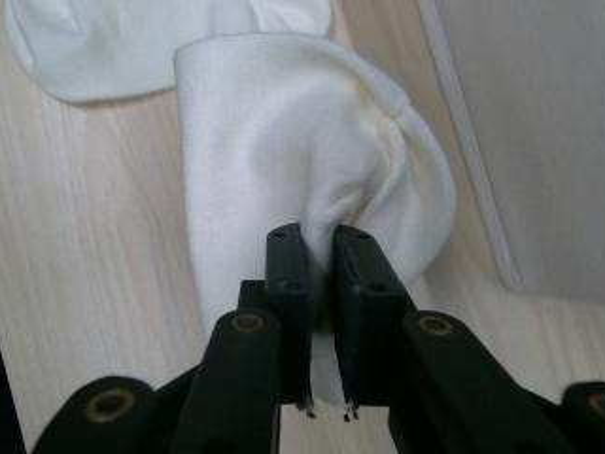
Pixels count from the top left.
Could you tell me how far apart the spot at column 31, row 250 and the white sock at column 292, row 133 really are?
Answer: ~0.151 meters
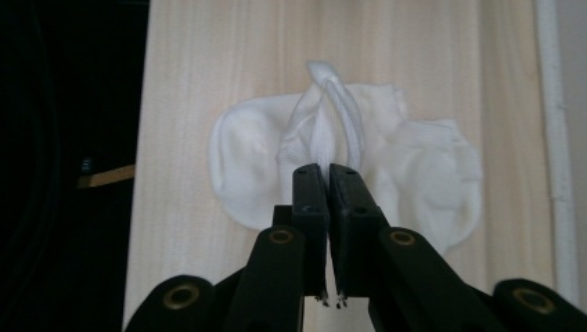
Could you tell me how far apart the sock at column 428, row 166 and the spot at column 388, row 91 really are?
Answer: ~0.051 meters
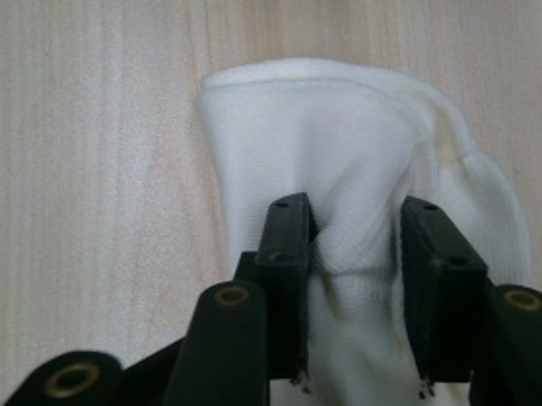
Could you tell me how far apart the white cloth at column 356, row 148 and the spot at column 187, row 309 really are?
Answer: ~0.062 meters
